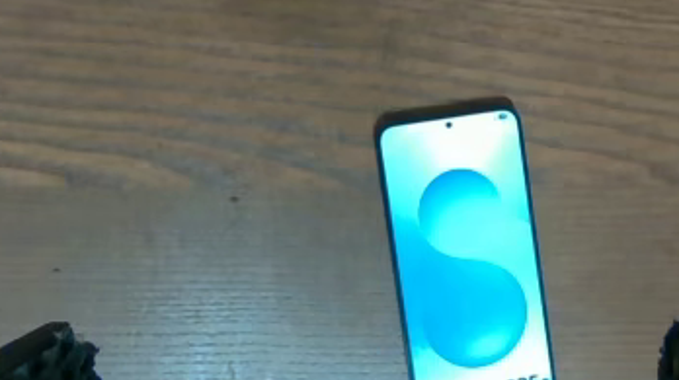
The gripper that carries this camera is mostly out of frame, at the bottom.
Q: How far in front of the end effector tip, along its axis, is the phone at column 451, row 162?
A) 8 in B) 4 in
A: A)
Q: Say whether the arm needs to shift left or right to align with the phone.
A) left B) right
A: B)
